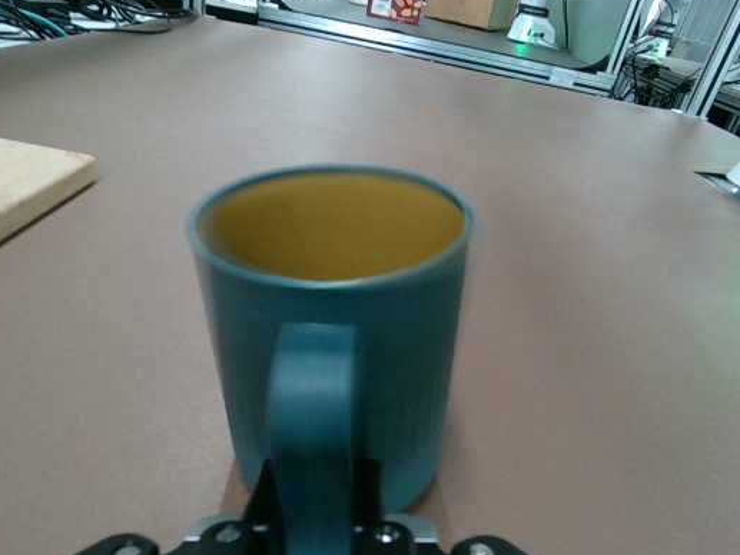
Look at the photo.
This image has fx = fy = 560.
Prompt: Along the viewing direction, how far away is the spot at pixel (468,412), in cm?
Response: The spot at pixel (468,412) sits about 24.5 cm away.

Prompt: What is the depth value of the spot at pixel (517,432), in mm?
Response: The depth is 239 mm.

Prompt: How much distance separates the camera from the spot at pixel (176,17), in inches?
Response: About 44.7 in.

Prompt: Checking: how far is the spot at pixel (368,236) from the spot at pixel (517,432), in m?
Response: Just about 0.113 m.

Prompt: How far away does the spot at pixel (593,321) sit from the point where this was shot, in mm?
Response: 341 mm or so.

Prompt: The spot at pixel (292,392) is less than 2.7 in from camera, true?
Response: no

